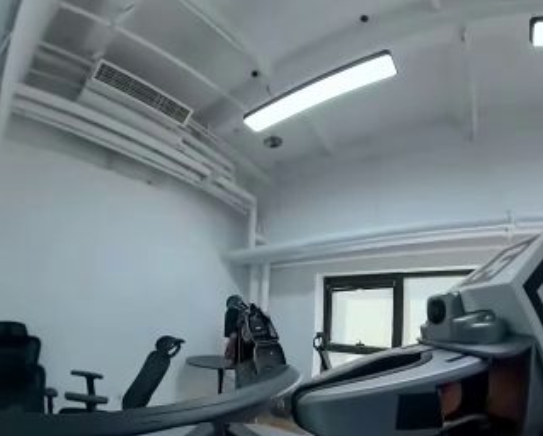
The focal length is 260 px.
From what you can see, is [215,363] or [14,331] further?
[215,363]

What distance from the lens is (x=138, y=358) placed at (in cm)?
195.2

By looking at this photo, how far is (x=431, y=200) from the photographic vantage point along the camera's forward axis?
8.747 feet

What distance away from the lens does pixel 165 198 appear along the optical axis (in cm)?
280.4

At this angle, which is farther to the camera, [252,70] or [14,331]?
[252,70]

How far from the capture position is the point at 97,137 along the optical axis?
199.8 cm

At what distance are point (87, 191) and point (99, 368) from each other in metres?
1.65

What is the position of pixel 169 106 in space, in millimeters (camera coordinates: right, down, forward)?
(-882, -1068, 2288)

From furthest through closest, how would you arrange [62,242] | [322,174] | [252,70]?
[322,174] > [252,70] > [62,242]

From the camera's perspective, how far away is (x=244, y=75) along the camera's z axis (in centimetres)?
245.5

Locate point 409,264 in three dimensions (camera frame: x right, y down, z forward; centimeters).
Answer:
(157.2, 45.3, 282.7)

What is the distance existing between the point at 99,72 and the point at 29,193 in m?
1.13

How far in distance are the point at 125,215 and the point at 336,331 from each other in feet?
9.12

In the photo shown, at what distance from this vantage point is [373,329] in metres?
2.82

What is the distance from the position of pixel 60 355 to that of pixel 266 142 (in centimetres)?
311.6

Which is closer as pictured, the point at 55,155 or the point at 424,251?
the point at 55,155

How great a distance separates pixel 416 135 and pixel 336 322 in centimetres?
240.0

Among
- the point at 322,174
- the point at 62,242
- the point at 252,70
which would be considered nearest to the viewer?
the point at 62,242

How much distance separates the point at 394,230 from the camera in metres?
2.67

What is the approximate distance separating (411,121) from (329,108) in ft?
3.16

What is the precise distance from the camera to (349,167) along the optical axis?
3236mm

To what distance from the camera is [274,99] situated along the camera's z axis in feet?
7.11

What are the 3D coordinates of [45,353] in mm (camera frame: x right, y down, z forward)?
(-1742, 943, 1304)
